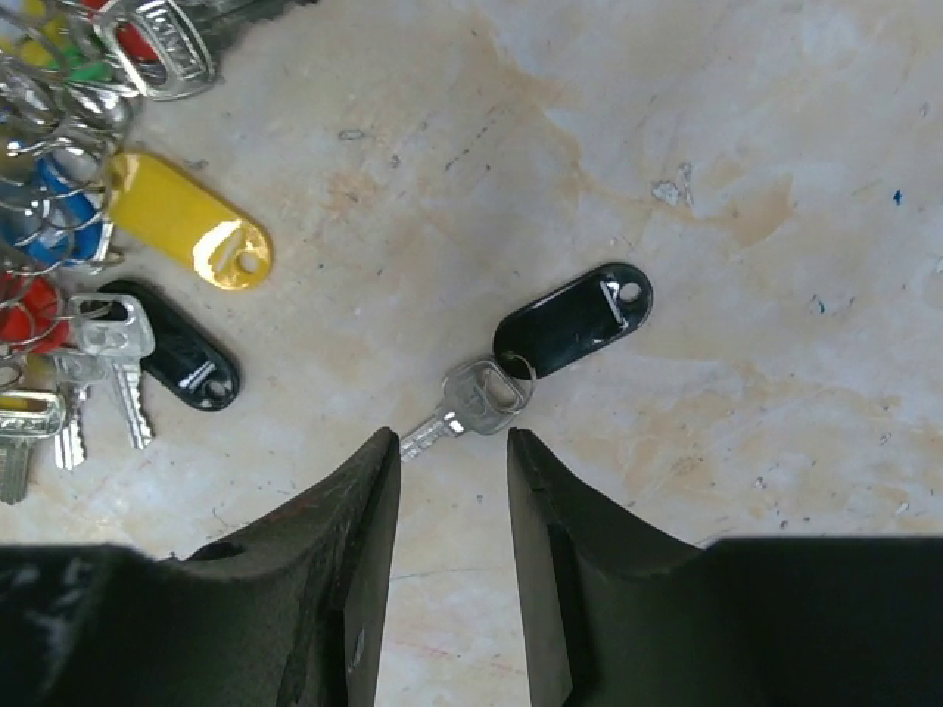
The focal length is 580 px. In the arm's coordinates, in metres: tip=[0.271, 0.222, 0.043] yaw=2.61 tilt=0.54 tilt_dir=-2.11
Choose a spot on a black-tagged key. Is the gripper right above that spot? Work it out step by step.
Black-tagged key: at (604, 305)
Where the gripper would land: (457, 391)
Gap right in the image ~ 0.042 m
Gap up in the image ~ 0.028 m
Image right, in the arm's axes = (cos(yaw), sin(yaw)) = (cos(2.61), sin(2.61)) = (-0.862, 0.507)
Image up, in the arm's axes = (-sin(yaw), cos(yaw)) = (-0.507, -0.862)
Move = gap right * image right + gap up * image up = 0.042 * (-0.862, 0.507) + 0.028 * (-0.507, -0.862) = (-0.050, -0.003) m
Goal = tip + move = (0.271, 0.222) + (-0.050, -0.003) = (0.221, 0.219) m
Length of the move = sqrt((-0.050)**2 + (-0.003)**2) = 0.050 m
Lined up (within 0.02 m)? 0.050 >= 0.02, so no
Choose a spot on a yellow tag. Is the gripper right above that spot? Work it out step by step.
Yellow tag: at (165, 209)
Where the gripper would land: (457, 391)
Gap right in the image ~ -0.078 m
Gap up in the image ~ 0.054 m
Image right, in the arm's axes = (cos(yaw), sin(yaw)) = (cos(2.61), sin(2.61)) = (-0.862, 0.507)
Image up, in the arm's axes = (-sin(yaw), cos(yaw)) = (-0.507, -0.862)
Move = gap right * image right + gap up * image up = -0.078 * (-0.862, 0.507) + 0.054 * (-0.507, -0.862) = (0.040, -0.086) m
Goal = tip + move = (0.271, 0.222) + (0.040, -0.086) = (0.311, 0.136) m
Length of the move = sqrt(0.040**2 + (-0.086)**2) = 0.095 m
Lined up (within 0.02 m)? 0.095 >= 0.02, so no
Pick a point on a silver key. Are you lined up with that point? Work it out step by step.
Silver key: at (123, 342)
Where the gripper would land: (457, 391)
Gap right in the image ~ -0.098 m
Gap up in the image ~ 0.017 m
Image right, in the arm's axes = (cos(yaw), sin(yaw)) = (cos(2.61), sin(2.61)) = (-0.862, 0.507)
Image up, in the arm's axes = (-sin(yaw), cos(yaw)) = (-0.507, -0.862)
Move = gap right * image right + gap up * image up = -0.098 * (-0.862, 0.507) + 0.017 * (-0.507, -0.862) = (0.076, -0.064) m
Goal = tip + move = (0.271, 0.222) + (0.076, -0.064) = (0.347, 0.158) m
Length of the move = sqrt(0.076**2 + (-0.064)**2) = 0.099 m
Lined up (within 0.02 m)? 0.099 >= 0.02, so no
